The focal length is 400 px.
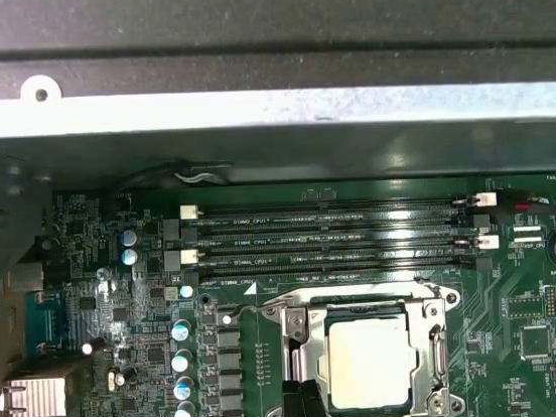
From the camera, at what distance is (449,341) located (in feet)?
0.669

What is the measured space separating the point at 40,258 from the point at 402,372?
0.181 metres

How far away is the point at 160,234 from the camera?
7.83 inches

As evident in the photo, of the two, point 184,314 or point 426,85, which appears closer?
point 426,85

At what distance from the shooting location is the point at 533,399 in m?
0.205

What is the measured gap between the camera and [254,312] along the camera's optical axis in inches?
7.83

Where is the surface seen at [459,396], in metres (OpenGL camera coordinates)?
(0.095, -0.098, -0.203)

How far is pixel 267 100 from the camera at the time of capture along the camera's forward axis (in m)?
0.057

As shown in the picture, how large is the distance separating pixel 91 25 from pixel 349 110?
38mm

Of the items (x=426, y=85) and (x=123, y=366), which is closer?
(x=426, y=85)

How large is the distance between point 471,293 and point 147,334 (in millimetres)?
168

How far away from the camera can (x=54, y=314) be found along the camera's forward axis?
18.9cm

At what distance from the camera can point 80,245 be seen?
0.645ft

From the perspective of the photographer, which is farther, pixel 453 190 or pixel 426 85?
pixel 453 190

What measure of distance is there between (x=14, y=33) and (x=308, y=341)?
17.2cm

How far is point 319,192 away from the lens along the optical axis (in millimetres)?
204

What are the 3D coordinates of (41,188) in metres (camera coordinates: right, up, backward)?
(-0.092, 0.008, -0.154)

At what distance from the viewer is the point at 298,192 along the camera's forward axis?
8.01 inches

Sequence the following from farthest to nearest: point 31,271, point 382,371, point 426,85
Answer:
point 382,371 → point 31,271 → point 426,85

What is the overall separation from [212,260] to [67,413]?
9.1 cm

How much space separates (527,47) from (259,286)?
0.531ft

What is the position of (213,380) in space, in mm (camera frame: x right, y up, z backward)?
(-32, -85, -194)

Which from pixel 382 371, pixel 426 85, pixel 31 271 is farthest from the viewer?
pixel 382 371
